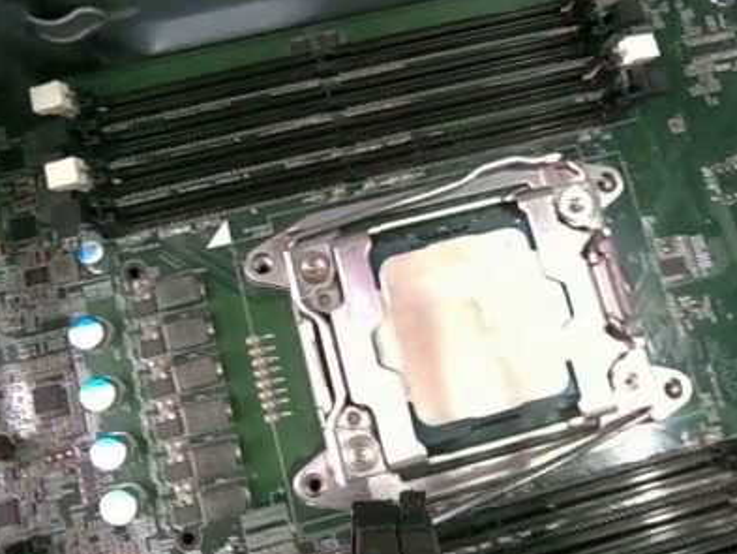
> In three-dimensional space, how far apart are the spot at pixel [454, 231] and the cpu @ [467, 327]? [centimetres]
Best guess: 2.5 centimetres.
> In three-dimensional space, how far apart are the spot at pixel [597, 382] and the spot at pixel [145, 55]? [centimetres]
Best guess: 14.5 centimetres.
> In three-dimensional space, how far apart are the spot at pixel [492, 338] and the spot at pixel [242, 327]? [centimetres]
Best guess: 6.2 centimetres.
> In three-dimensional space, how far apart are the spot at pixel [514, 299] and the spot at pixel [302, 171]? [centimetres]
Best guess: 6.2 centimetres.
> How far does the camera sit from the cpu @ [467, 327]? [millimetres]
184 millimetres.
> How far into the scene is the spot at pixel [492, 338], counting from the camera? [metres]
0.184 metres or so.
